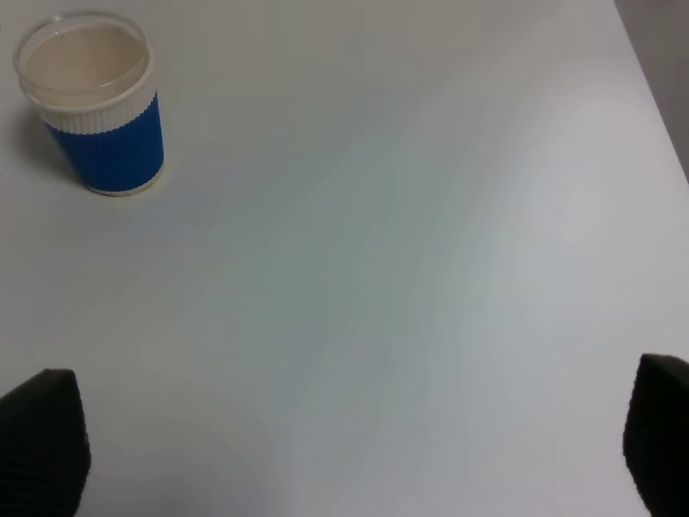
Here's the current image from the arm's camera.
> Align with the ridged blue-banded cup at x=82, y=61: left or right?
left
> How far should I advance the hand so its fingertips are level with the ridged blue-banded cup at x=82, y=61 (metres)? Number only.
0.301
